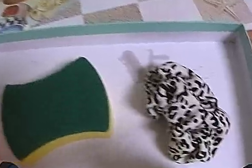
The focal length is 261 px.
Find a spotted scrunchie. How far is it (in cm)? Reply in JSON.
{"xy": [186, 113], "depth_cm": 19.9}
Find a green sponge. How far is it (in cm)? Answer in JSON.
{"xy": [57, 107], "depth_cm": 21.4}
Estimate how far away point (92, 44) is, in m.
0.271
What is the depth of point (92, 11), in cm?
29.6
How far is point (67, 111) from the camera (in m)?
0.212
